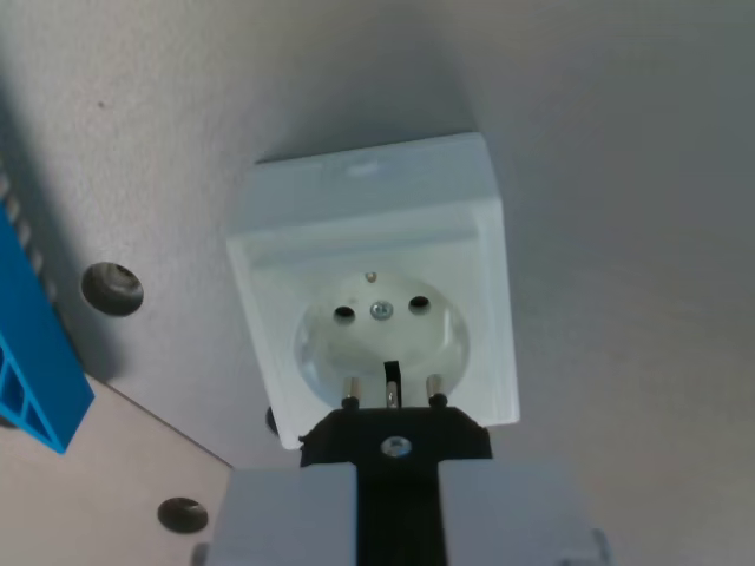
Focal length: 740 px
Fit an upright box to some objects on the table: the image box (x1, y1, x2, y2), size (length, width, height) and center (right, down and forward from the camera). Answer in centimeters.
1. white power socket: [228, 134, 519, 449], [5.9, 5.8, 4.9], [0.1, 0.0, 18.6] cm

